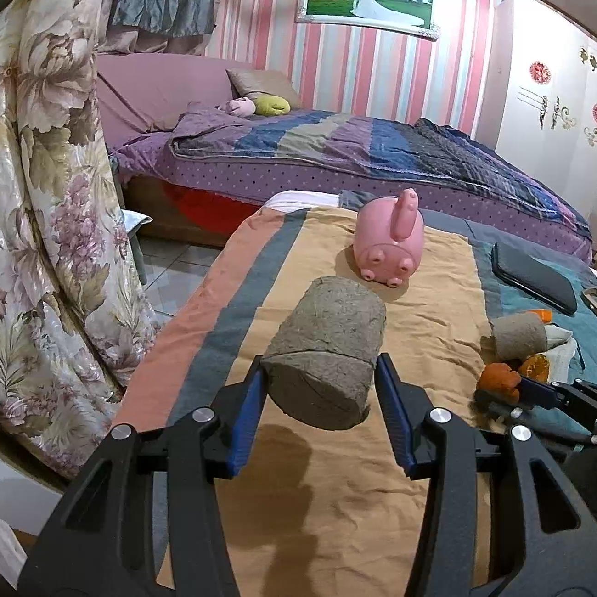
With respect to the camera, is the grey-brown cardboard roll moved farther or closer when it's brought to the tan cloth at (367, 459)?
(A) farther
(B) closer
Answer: A
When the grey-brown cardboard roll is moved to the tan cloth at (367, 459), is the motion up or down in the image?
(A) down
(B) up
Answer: A
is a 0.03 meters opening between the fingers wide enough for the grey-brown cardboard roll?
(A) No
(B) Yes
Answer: A
